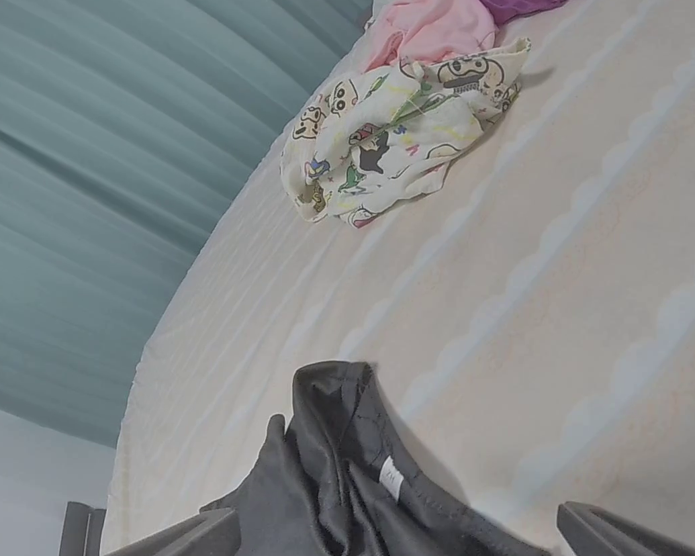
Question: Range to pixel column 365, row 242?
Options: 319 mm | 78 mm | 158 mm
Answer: 319 mm

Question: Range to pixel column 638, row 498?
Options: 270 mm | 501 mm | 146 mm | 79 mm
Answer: 79 mm

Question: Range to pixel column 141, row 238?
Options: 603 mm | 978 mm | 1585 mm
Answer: 1585 mm

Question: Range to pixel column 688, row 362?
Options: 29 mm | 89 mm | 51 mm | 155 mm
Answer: 89 mm

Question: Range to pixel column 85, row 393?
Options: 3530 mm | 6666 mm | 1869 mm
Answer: 1869 mm

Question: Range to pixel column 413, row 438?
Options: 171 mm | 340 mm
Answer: 171 mm

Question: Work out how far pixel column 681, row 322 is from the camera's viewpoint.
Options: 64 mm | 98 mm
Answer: 98 mm

